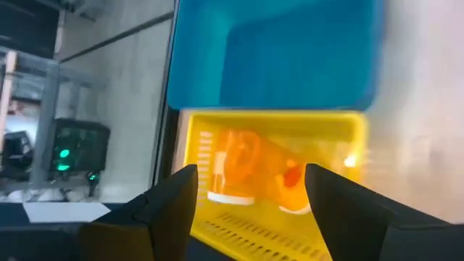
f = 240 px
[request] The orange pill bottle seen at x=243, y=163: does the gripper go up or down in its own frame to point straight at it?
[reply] The gripper should go down.
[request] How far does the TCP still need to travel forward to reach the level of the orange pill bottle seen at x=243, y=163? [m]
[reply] That'd be 0.088 metres.
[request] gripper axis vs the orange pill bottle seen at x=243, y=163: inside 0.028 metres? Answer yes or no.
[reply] no
